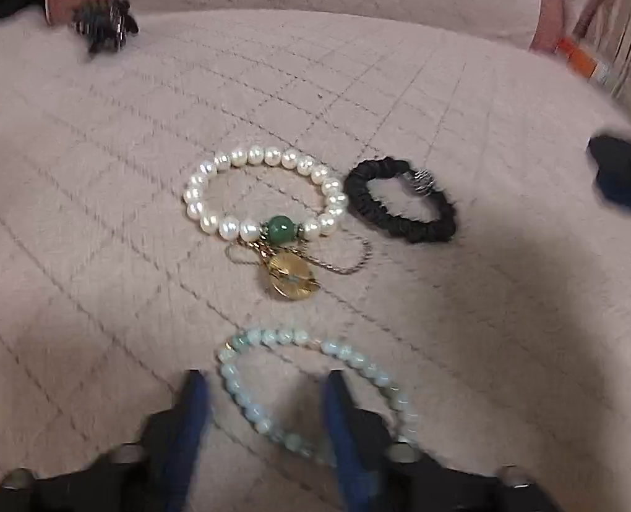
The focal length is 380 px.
Depth reading at the spot at pixel (429, 383)? Tell me briefly. Answer: Maybe 13.7 centimeters.
I wonder if the spot at pixel (350, 414) is further away from the camera than the spot at pixel (178, 134). Answer yes or no. Answer: No
Check if the spot at pixel (454, 39) is closer to camera than the spot at pixel (453, 243). Answer yes or no. Answer: No
Could you estimate how far the spot at pixel (450, 288) is from the camera? Tell me briefly. Answer: It's roughly 16.7 centimeters from the lens.
12 centimeters — is the spot at pixel (93, 14) closer than that to the camera? Answer yes or no. Answer: No
How far is the spot at pixel (93, 14) located from the spot at pixel (453, 243)? Tell me briefly. Answer: Just about 32.2 centimeters.
How far is the spot at pixel (450, 288) away from the spot at pixel (454, 39)? Tell me briefly. Answer: 39.7 centimeters
